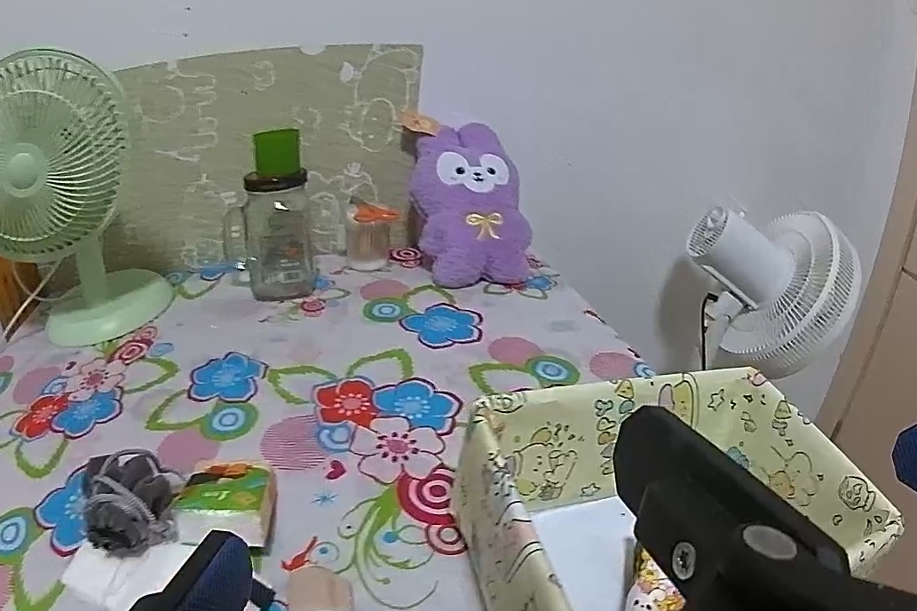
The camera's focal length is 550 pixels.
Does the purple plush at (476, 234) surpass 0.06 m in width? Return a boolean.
true

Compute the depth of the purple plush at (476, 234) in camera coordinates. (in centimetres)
The camera is 61.5 cm from the purple plush at (476, 234).

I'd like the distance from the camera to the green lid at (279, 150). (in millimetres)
Around 511 mm.

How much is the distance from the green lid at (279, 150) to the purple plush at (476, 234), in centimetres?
About 24.2 cm apart.

